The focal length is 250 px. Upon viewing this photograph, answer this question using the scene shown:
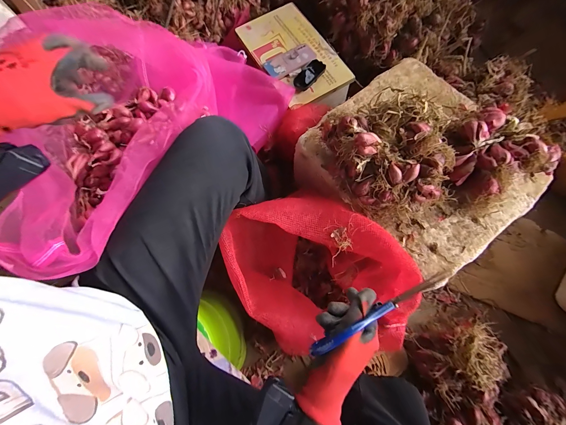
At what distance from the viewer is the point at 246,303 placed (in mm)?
515

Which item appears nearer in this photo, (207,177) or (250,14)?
(207,177)

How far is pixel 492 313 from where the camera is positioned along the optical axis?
76.5 cm

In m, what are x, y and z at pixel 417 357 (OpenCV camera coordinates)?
(0.380, 0.409, 0.715)

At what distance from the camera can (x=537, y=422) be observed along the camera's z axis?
62.7 centimetres

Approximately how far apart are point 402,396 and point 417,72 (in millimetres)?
769

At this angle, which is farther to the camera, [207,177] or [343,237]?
[343,237]

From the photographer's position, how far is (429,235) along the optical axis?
52.9cm

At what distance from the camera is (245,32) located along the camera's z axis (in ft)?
2.953

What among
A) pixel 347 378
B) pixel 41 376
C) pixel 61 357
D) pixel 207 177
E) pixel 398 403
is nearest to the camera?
pixel 41 376

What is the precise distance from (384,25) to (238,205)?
2.516 feet

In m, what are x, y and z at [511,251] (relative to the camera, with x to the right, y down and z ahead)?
(0.745, 0.126, 0.829)

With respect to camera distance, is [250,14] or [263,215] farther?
[250,14]

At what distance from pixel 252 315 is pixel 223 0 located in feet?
3.490

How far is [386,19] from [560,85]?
114.0cm

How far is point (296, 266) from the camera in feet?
2.255

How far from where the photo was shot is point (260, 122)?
0.752m

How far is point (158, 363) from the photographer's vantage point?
0.302m

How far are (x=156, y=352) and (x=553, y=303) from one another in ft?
3.517

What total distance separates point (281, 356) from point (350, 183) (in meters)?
0.560

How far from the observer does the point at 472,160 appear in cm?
49.2

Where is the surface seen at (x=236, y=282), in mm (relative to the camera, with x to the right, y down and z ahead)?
(-98, 146, 532)

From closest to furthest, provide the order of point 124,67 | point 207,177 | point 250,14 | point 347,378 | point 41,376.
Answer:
point 41,376
point 347,378
point 207,177
point 124,67
point 250,14
